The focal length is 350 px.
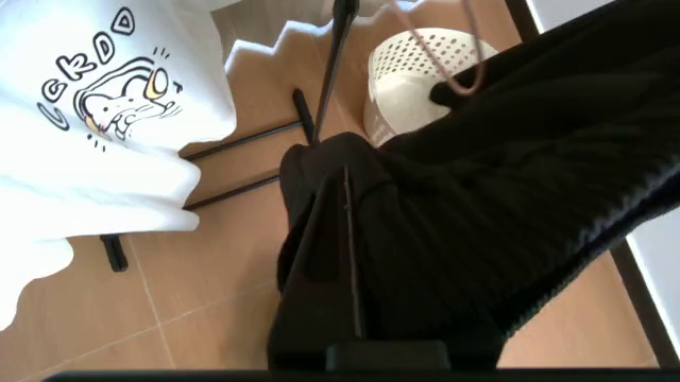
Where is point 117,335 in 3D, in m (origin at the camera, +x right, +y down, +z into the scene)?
(-0.712, 0.470, 1.121)

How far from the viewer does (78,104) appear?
38.5 cm

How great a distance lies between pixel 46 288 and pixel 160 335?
0.396 metres

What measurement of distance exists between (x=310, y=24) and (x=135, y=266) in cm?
105.0

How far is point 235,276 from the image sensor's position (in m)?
1.200

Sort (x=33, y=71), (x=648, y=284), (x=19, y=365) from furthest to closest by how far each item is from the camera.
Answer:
(x=648, y=284) > (x=19, y=365) > (x=33, y=71)

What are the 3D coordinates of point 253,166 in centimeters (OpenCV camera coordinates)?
(-30.0, -9.1, 125.3)

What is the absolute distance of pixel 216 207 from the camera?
4.015ft

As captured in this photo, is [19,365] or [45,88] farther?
[19,365]

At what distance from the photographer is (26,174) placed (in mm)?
339

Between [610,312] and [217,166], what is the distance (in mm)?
1607

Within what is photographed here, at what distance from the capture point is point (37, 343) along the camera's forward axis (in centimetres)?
108.8

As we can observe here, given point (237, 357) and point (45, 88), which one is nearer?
point (45, 88)

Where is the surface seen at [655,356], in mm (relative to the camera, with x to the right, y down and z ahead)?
(1233, 640, 1341)

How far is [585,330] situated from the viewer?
1332 mm

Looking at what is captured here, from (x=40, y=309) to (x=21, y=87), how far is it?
1137mm

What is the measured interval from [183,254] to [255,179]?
35.3 centimetres

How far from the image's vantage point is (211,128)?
0.811 meters

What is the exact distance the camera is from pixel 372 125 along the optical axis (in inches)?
45.54

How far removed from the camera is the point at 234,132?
1.260m

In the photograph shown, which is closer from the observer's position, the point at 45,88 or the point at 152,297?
the point at 45,88

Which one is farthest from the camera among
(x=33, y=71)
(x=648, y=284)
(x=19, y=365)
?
(x=648, y=284)

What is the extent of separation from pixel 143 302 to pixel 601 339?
168.7 cm
